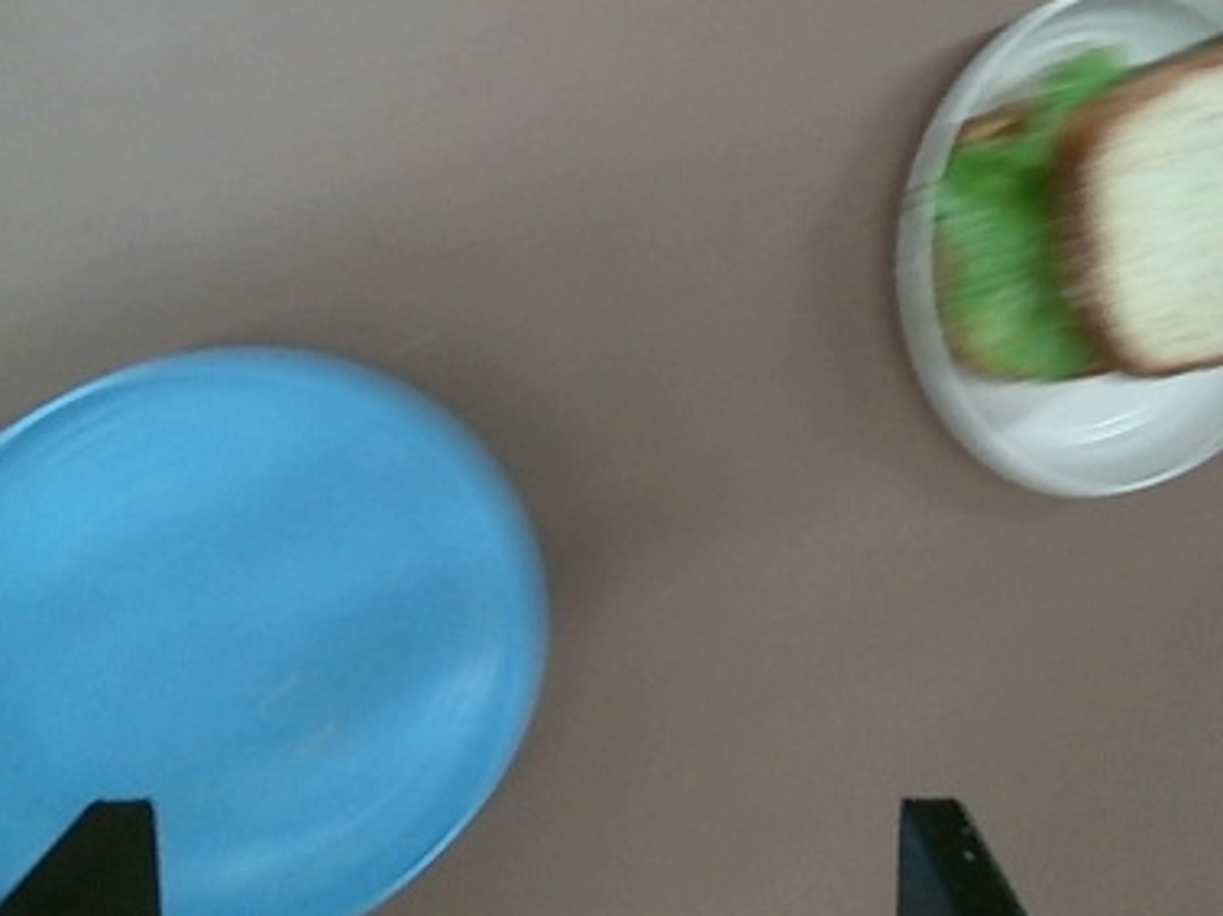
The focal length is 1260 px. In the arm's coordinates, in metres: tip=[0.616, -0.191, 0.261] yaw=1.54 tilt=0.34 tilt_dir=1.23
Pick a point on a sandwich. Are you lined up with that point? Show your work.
Sandwich: pixel (1137, 221)
Where the gripper would land: (328, 408)
Error right in the image ~ 0.269 m
Error up in the image ~ 0.052 m
Image right, in the arm's axes = (cos(yaw), sin(yaw)) = (cos(1.54), sin(1.54)) = (0.031, 1.000)
Image up, in the arm's axes = (-sin(yaw), cos(yaw)) = (-1.000, 0.031)
Move = error right * image right + error up * image up = 0.269 * (0.031, 1.000) + 0.052 * (-1.000, 0.031) = (-0.044, 0.271) m
New position = tip + move = (0.616, -0.191) + (-0.044, 0.271) = (0.572, 0.080) m
Length of the move = sqrt((-0.044)**2 + 0.271**2) = 0.275 m
Lined up (within 0.02 m)? 0.275 >= 0.02, so no
